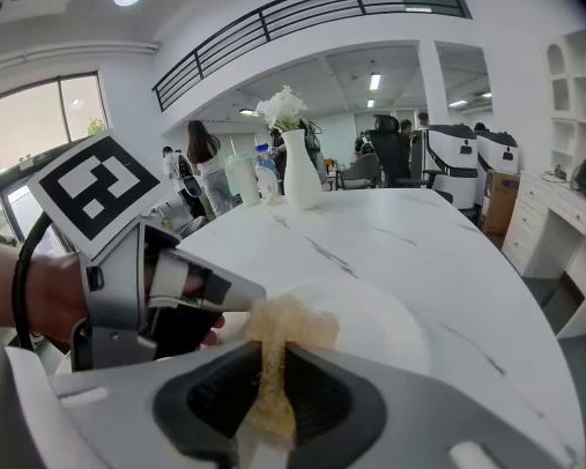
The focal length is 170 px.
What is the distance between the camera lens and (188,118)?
3.33m

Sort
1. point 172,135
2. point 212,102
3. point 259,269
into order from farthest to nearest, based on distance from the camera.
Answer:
point 172,135 > point 212,102 > point 259,269

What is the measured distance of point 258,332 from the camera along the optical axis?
0.343 ft

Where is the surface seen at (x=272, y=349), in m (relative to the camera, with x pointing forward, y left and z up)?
(0.094, 0.012, -0.071)

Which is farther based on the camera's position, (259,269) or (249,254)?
(249,254)

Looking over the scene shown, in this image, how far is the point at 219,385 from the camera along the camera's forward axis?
5.8 centimetres

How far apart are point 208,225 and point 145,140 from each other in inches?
181.41

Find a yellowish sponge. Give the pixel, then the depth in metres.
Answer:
(287, 329), 0.102 metres

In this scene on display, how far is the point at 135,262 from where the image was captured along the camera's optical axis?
6.6 cm

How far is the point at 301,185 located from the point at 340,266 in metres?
0.28

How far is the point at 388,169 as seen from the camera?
138.9cm

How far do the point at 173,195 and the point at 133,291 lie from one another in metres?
4.54

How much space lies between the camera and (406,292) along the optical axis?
17.1cm

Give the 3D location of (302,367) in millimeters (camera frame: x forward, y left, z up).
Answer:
(75, -6, -69)

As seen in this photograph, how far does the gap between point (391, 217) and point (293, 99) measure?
33.1 cm

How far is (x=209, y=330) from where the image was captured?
5.34 inches

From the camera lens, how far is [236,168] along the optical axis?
59.1 centimetres

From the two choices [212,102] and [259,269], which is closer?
[259,269]
